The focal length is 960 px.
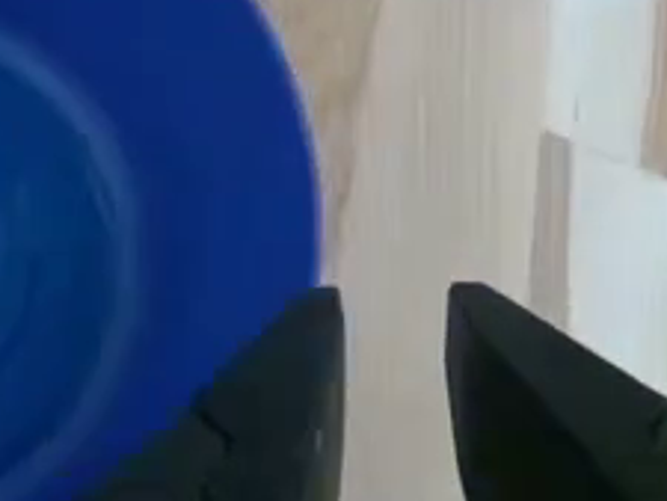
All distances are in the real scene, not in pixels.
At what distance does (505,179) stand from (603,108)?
38 mm

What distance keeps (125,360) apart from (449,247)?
7.5 cm

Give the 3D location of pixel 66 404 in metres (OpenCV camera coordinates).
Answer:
(-0.044, 0.025, 0.160)

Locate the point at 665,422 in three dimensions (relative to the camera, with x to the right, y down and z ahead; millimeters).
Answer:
(25, 13, 74)

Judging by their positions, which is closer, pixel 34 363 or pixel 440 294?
pixel 34 363

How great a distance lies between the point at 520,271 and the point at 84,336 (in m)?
0.095

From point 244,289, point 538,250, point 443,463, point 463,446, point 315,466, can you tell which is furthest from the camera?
point 538,250

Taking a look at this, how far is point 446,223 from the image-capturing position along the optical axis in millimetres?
204

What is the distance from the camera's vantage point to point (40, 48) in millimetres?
161

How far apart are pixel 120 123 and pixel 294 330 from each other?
81 millimetres

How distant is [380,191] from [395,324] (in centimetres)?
2.8

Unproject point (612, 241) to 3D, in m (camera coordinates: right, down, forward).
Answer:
(0.064, -0.002, 0.223)

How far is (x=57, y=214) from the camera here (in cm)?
16.4

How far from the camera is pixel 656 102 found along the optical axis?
0.789 ft

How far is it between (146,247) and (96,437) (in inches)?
1.24

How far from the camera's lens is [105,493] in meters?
0.064

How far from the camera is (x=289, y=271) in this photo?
14.6 centimetres

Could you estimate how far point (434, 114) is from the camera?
209 mm

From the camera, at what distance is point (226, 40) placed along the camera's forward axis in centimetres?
15.0

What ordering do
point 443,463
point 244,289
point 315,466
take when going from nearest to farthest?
point 315,466
point 244,289
point 443,463

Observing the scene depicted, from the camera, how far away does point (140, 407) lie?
15.7cm

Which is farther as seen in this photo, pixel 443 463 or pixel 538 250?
pixel 538 250
